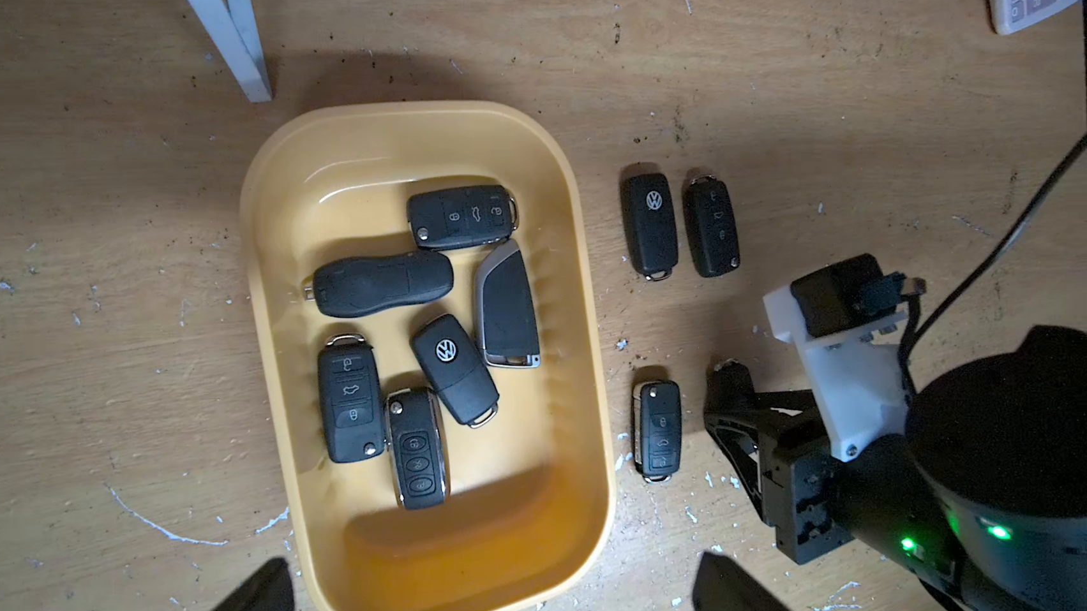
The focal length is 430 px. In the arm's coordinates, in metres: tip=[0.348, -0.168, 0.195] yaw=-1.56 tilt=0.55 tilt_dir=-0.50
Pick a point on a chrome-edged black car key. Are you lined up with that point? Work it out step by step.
Chrome-edged black car key: pixel (420, 471)
Going straight down, the gripper lands at: (409, 425)
Offset right in the picture ≈ 0.007 m
Offset up in the picture ≈ -0.027 m
Picture right, in the arm's axes = (cos(yaw), sin(yaw)) = (cos(-1.56), sin(-1.56)) = (0.011, -1.000)
Picture up, in the arm's axes = (-sin(yaw), cos(yaw)) = (1.000, 0.011)
Move = offset right × picture right + offset up × picture up = 0.007 × (0.011, -1.000) + (-0.027) × (1.000, 0.011) = (-0.027, -0.007) m
New position = tip + move = (0.348, -0.168) + (-0.027, -0.007) = (0.321, -0.175) m
Distance to move = √((-0.027)² + (-0.007)²) = 0.028 m
Lined up (within 0.02 m)? 0.028 ≥ 0.02, so no
